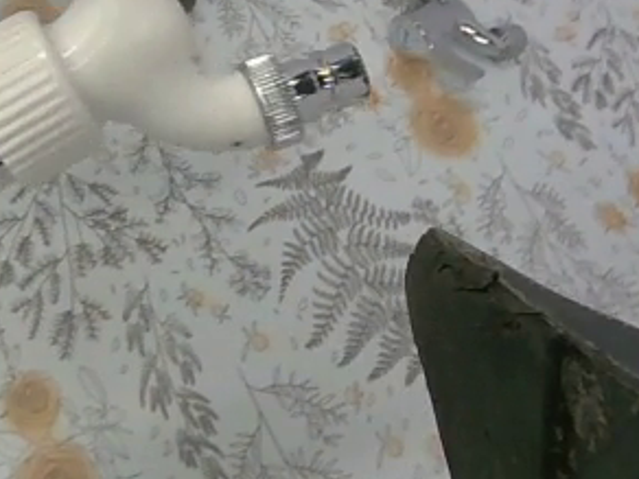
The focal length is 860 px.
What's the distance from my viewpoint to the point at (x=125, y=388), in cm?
~43.5 cm.
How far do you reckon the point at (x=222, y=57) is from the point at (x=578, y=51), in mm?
~253 mm.
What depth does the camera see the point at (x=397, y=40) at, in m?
~0.563 m.
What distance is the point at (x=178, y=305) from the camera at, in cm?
~45.8 cm.
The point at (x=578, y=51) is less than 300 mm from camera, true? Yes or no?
No.
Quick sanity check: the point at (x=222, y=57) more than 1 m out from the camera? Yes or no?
No.
